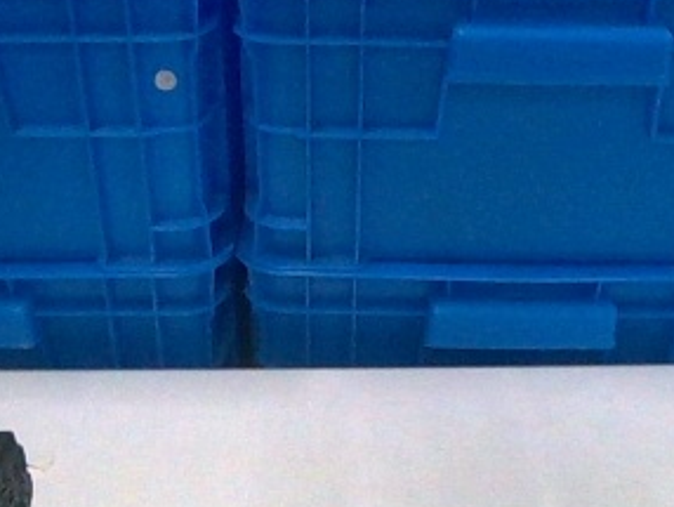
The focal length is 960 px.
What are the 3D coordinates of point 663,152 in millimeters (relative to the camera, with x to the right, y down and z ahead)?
(167, -52, 486)

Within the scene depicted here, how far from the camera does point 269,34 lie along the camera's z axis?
453 mm

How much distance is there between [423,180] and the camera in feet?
1.625

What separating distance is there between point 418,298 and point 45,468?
0.214 m

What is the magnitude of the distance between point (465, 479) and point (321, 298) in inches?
5.24

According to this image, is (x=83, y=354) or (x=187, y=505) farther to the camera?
(x=83, y=354)

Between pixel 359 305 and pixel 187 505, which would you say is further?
pixel 359 305

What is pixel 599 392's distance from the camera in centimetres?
51.1

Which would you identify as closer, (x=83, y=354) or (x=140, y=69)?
(x=140, y=69)

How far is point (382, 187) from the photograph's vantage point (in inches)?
19.61

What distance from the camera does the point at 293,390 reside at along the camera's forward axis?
1.679ft

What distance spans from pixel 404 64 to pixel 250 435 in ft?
0.654

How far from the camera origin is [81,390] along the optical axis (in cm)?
51.1

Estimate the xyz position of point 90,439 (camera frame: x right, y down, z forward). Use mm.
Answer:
(-123, 93, 478)

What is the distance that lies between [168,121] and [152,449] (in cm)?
16.3

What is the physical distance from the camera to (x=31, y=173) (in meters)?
0.485

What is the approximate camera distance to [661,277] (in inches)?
20.47

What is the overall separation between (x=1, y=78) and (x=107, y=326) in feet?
0.495

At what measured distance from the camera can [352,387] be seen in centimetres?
51.4

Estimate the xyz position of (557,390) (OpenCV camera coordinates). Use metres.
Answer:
(0.118, 0.074, 0.512)

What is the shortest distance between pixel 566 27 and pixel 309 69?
12.2 centimetres
